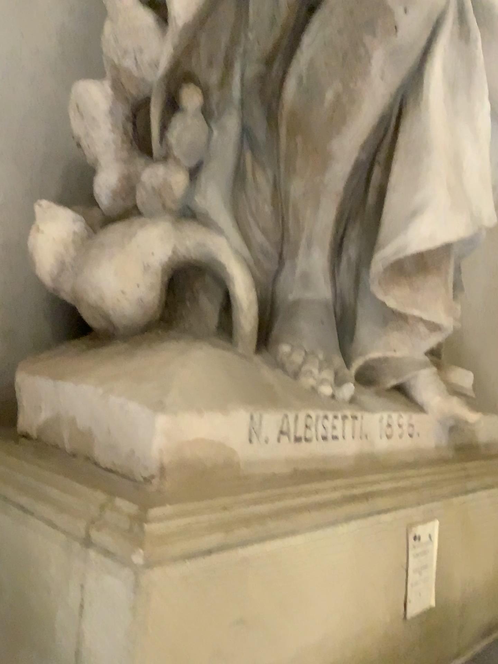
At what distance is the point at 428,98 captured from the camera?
45.8 inches

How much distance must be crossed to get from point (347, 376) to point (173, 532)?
2.20 ft

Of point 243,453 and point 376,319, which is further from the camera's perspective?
point 376,319

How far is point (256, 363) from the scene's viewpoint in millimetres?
1329

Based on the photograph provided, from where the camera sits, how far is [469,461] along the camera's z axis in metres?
1.63

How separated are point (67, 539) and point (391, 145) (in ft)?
3.49

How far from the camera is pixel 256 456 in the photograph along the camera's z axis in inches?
42.1

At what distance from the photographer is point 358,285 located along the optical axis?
142 cm

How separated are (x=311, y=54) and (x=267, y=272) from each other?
0.60 meters

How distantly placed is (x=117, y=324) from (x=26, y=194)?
0.64 metres

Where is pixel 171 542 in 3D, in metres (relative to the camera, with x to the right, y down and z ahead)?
(-0.11, 0.31, 0.81)

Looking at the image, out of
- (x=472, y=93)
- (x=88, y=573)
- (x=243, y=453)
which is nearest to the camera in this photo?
(x=88, y=573)

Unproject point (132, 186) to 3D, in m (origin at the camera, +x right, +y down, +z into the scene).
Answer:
(-0.29, -0.35, 1.37)

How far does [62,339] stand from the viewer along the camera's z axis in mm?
1793

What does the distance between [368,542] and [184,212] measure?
876 millimetres

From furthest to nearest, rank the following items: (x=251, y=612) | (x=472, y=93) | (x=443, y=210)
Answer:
(x=472, y=93)
(x=443, y=210)
(x=251, y=612)

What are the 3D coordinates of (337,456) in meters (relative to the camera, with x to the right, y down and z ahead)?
(0.20, 0.28, 1.25)

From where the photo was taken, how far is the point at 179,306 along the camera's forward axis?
1.49m

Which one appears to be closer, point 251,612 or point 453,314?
point 251,612

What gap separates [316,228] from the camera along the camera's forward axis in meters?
1.41

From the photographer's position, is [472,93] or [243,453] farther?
[472,93]

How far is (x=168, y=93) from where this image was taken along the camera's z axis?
1313mm

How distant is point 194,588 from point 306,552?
10.7 inches
